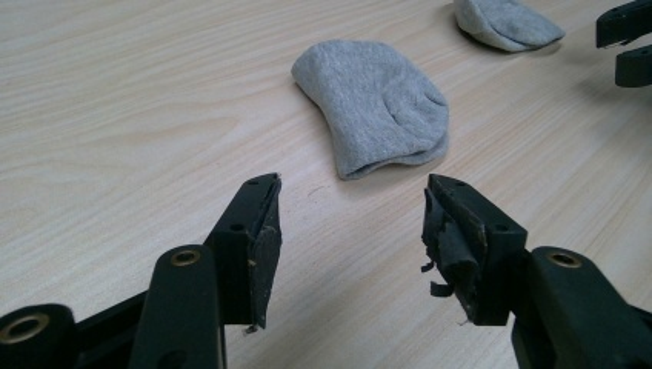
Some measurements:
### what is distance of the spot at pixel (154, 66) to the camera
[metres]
roughly 0.192 m

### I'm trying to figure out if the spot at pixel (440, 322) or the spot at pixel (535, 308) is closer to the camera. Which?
the spot at pixel (535, 308)

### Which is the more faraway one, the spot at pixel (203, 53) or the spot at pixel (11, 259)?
the spot at pixel (203, 53)

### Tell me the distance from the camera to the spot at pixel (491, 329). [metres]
roughly 0.133 m

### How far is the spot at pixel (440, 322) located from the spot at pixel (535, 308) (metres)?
roughly 0.073 m

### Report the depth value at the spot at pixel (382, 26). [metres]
roughly 0.253 m

